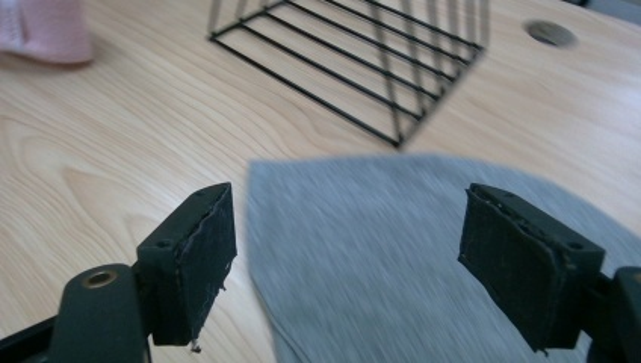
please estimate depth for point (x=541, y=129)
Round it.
roughly 10 inches
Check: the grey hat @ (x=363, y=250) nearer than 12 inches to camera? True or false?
true
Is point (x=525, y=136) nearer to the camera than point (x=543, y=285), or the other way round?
point (x=543, y=285)
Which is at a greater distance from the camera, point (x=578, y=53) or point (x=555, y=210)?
point (x=578, y=53)
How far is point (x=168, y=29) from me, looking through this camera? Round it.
roughly 11 inches
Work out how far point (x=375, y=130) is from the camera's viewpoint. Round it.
roughly 9 inches
